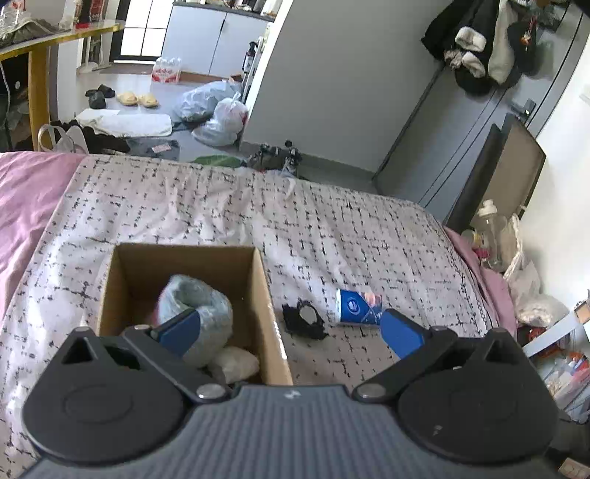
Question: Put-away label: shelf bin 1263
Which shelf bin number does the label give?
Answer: The label gives shelf bin 1263.

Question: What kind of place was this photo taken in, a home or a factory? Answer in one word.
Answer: Home

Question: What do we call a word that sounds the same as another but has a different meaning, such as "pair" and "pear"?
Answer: A word like that is called a homophone.

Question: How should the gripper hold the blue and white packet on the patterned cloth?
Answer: Gently, by its sides, without squashing it

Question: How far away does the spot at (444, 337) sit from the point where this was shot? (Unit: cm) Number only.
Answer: 8.3

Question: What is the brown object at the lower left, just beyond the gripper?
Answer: An open cardboard box

